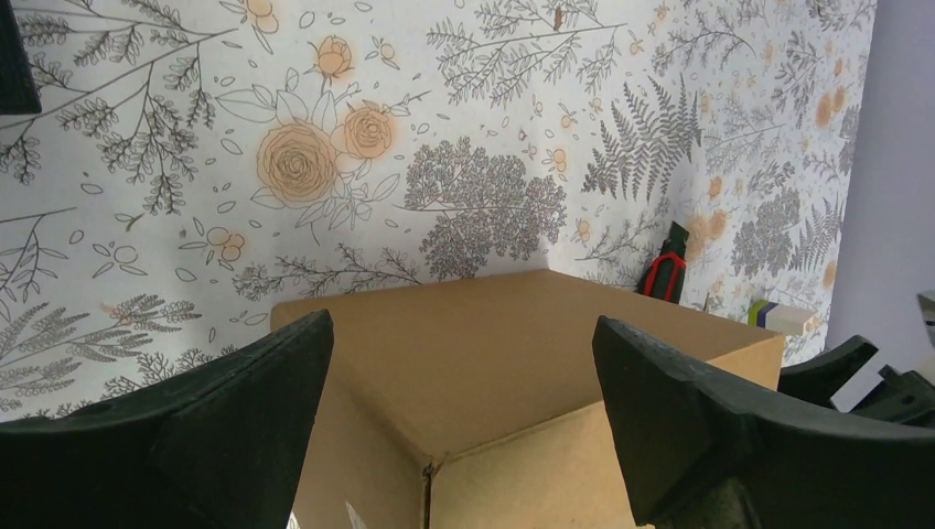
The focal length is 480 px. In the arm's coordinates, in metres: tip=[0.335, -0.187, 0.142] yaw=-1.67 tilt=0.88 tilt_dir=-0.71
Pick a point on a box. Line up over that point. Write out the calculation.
Box: at (462, 441)
Going straight down, the gripper lands at: (326, 267)
Offset right in the picture ~ -0.015 m (as if seen from straight overhead; perspective puts the point's pixel right of the landing spot)
Offset up in the picture ~ -0.023 m
Picture right, in the arm's axes = (cos(yaw), sin(yaw)) = (cos(-1.67), sin(-1.67)) = (-0.099, -0.995)
Picture up, in the arm's axes = (-sin(yaw), cos(yaw)) = (0.995, -0.099)
Move = offset right * picture right + offset up * picture up = -0.015 * (-0.099, -0.995) + (-0.023) * (0.995, -0.099) = (-0.021, 0.017) m
Target = tip + move = (0.335, -0.187) + (-0.021, 0.017) = (0.314, -0.170) m
Distance to move = sqrt((-0.021)**2 + 0.017**2) = 0.027 m
Lined up already (within 0.02 m)? 0.027 >= 0.02, so no
